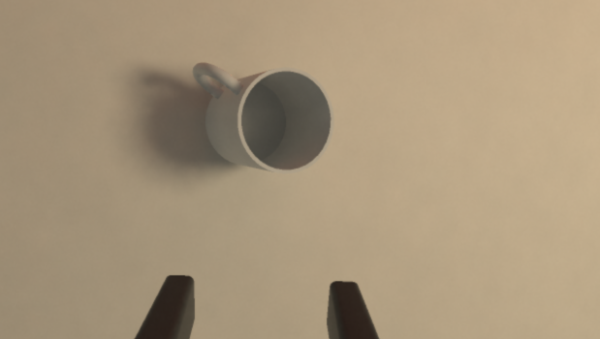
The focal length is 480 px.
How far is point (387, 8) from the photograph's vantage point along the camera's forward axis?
0.527 m

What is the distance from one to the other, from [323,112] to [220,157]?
4.45 inches

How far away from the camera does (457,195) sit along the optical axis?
1.946 ft

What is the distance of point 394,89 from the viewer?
0.540 meters

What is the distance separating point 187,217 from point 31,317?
0.155 metres

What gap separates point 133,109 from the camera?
16.41 inches

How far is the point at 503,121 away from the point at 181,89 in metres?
0.407

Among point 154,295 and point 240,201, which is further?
point 240,201

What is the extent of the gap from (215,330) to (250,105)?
8.83 inches

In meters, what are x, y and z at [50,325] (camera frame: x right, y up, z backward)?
(-0.214, -0.135, -0.401)

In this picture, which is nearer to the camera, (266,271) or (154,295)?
(154,295)

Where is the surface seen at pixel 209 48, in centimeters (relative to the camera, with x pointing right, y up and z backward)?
(-8.5, 11.3, -44.3)

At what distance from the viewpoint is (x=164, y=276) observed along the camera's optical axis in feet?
1.448

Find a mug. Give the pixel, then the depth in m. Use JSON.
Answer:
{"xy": [269, 117], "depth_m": 0.472}

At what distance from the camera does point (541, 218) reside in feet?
2.173

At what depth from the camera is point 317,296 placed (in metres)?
0.517

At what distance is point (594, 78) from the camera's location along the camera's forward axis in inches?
27.06
